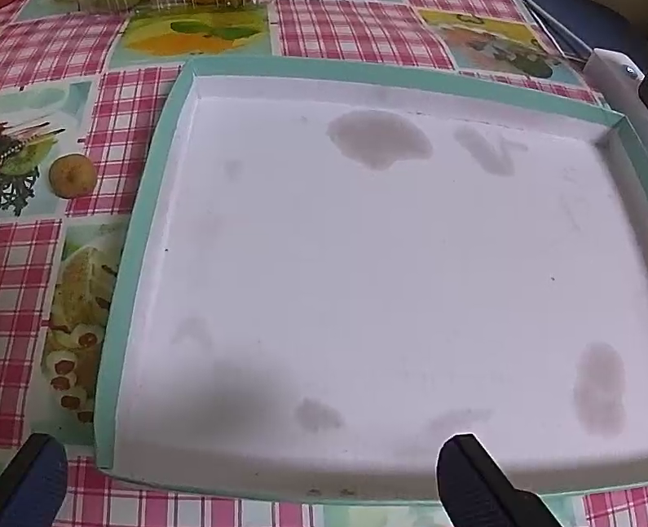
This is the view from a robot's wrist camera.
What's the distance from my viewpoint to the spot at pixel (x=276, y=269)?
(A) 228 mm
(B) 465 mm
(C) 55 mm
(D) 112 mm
A
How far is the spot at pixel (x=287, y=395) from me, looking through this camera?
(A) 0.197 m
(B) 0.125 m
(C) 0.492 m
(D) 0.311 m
A
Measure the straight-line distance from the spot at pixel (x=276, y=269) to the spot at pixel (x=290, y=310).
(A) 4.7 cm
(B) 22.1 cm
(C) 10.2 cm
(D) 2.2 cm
D
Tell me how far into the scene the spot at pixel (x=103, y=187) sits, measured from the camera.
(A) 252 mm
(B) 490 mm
A
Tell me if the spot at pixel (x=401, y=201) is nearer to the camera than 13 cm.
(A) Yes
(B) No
B
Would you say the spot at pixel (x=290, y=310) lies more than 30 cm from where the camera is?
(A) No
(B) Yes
A
